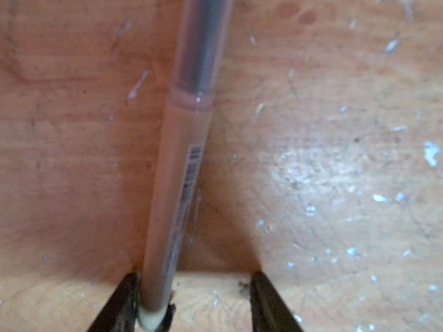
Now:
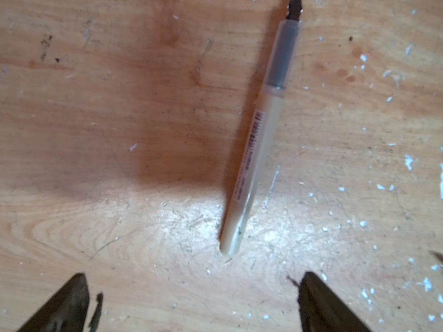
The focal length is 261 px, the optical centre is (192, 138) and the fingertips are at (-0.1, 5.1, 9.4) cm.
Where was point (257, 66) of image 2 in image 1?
[117, 27]
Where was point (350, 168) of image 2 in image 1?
[322, 177]
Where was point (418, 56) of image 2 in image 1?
out of view
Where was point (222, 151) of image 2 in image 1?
[102, 180]
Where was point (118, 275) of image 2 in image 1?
out of view
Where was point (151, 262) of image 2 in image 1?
[56, 322]
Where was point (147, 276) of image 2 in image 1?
out of view
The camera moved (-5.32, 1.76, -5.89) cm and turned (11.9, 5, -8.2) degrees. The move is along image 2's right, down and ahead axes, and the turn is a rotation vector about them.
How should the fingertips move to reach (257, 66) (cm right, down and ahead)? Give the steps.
Match in image 1: (117, 27)
Lens distortion: small
With the camera's turn undone = (117, 27) rotated by (-11.9, -5, 8.2) degrees = (110, 74)
Parallax in x = 110 − 257 = -147 px
Pixels from centre = 110 − 192 = -82 px
Depth = (focal length × move right − pixels from centre × move ahead) / parallax = (261 × (-5.32) − (-82) × (-5.89)) / (-147) = (-1388.52 − 482.98) / (-147) = -1871.5 / (-147) = 12.7 cm
Right of the camera ≈ 3.2 cm
Down from the camera ≈ -3.3 cm
From the fingertips = (right, down, depth) − fingertips = (3.2, -3.3, 12.7) − (-0.1, 5.1, 9.4) = (3.3, -8.4, 3.3) cm
If I closed now, would that point be between the fingertips? no
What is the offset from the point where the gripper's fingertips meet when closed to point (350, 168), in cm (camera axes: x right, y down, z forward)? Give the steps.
Match in image 1: (322, 177)
Lens distortion: small
With the camera's turn undone = (322, 177) rotated by (-11.9, -5, 8.2) degrees = (291, 250)
Parallax in y = 250 − 168 = 82 px
Pixels from centre = 250 − 138 = 112 px
Depth = (focal length × move down − pixels from centre × move ahead) / parallax = (261 × 1.76 − 112 × (-5.89)) / 82 = (459.36 − (-659.68)) / 82 = 1119.04 / 82 = 13.6 cm
Right of the camera = (x − centre x) × depth / focal length = (350 − 192) × 13.6 / 261 = 8.2 cm
Down from the camera = (y − centre y) × depth / focal length = (168 − 138) × 13.6 / 261 = 1.6 cm
From the fingertips = (right, down, depth) − fingertips = (8.2, 1.6, 13.6) − (-0.1, 5.1, 9.4) = (8.3, -3.5, 4.2) cm
If I closed now, would that point be between the fingertips? no
